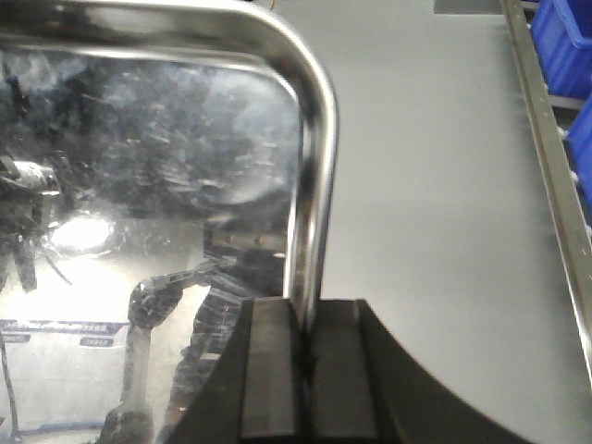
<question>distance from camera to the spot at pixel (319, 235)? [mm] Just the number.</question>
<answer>131</answer>
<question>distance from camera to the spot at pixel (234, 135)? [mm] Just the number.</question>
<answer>172</answer>
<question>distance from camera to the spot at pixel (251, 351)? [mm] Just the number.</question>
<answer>94</answer>
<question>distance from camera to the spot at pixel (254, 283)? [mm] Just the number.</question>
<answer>174</answer>
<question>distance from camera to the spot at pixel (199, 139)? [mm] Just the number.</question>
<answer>179</answer>
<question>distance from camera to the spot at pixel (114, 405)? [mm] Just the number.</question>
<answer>180</answer>
